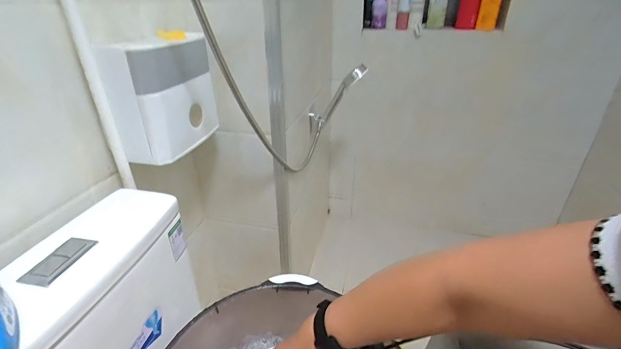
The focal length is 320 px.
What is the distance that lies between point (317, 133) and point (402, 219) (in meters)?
0.80

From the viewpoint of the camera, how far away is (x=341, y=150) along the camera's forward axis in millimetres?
1653

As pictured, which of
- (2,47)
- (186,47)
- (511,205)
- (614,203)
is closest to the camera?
(2,47)

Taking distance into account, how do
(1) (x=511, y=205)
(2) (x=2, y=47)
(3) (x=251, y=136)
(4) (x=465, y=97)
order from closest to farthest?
(2) (x=2, y=47), (3) (x=251, y=136), (4) (x=465, y=97), (1) (x=511, y=205)

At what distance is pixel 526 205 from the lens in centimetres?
148.0

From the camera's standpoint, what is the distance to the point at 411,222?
1.70m

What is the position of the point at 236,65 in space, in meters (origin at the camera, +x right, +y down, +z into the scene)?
(-0.178, -0.263, 0.778)

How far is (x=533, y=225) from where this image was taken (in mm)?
1570

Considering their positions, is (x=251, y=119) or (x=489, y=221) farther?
(x=489, y=221)

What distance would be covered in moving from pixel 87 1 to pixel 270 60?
14.24 inches

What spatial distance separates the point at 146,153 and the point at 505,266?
0.58 m

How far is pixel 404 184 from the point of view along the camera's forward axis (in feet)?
5.45

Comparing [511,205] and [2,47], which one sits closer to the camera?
[2,47]

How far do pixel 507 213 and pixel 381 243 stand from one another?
0.63m

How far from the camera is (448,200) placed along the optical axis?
62.91 inches

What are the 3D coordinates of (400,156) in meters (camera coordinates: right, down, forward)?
(0.445, -0.088, 1.596)

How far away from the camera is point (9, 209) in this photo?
0.47m

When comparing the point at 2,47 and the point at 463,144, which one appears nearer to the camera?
the point at 2,47

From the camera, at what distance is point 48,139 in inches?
20.53

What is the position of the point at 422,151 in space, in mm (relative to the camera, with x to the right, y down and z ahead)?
(534, -108, 1533)

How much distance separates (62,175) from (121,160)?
0.314 ft

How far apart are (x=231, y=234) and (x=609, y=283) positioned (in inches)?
37.23

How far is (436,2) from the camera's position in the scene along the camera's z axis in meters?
1.51
